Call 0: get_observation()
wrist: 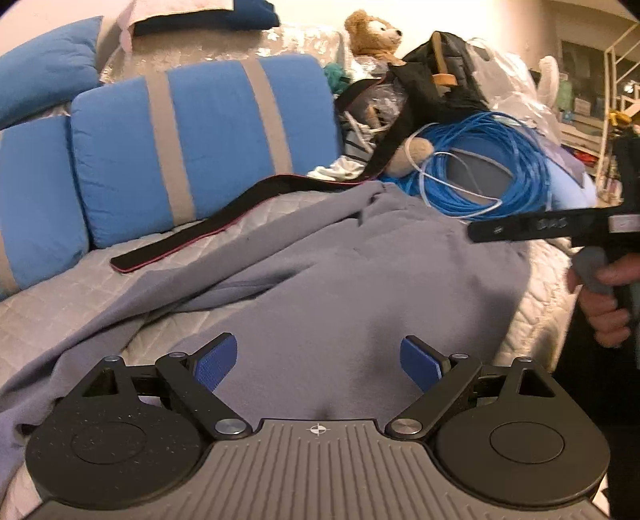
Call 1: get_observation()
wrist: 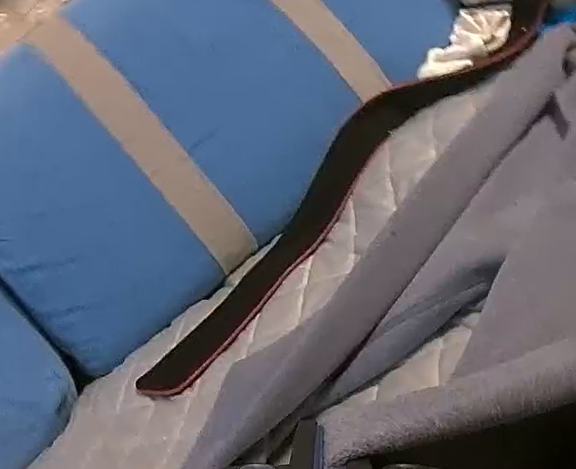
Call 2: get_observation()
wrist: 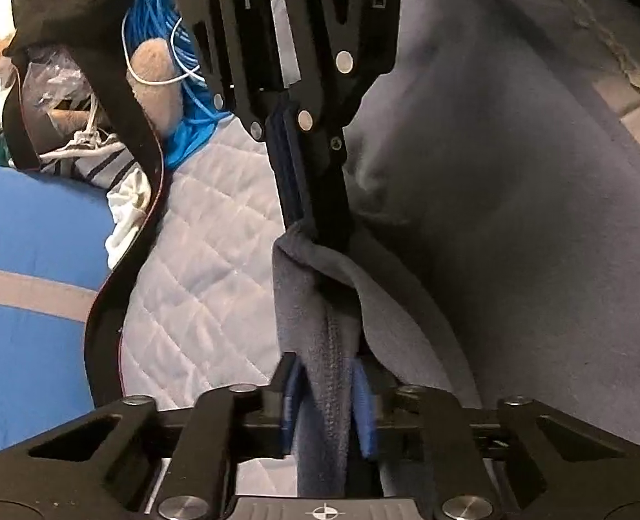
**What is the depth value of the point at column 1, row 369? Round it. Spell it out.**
Forty-one centimetres.

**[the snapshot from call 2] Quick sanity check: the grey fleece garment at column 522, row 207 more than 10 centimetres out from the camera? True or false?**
True.

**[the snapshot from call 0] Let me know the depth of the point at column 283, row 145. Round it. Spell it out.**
Fifty-eight centimetres.

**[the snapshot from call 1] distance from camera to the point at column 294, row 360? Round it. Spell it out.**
Thirty-six centimetres.

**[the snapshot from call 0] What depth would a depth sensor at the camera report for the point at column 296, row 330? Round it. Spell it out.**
Twenty-five centimetres.

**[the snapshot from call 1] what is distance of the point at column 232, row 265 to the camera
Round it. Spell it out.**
Sixty-one centimetres.

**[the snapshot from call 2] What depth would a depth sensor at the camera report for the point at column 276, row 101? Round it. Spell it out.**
Seventeen centimetres.

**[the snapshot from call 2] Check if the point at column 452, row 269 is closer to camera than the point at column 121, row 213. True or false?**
True.

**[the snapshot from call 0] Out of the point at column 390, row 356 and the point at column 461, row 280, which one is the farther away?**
The point at column 461, row 280.

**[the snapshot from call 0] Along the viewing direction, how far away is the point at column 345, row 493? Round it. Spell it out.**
Four centimetres.

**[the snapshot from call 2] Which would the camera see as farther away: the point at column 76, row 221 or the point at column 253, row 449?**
The point at column 76, row 221.

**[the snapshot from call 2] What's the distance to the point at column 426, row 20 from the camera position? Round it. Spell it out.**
Twenty-five centimetres.

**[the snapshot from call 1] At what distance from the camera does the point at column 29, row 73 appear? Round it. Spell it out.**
Fifty-nine centimetres.

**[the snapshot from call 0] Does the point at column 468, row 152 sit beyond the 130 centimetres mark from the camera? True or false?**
False.

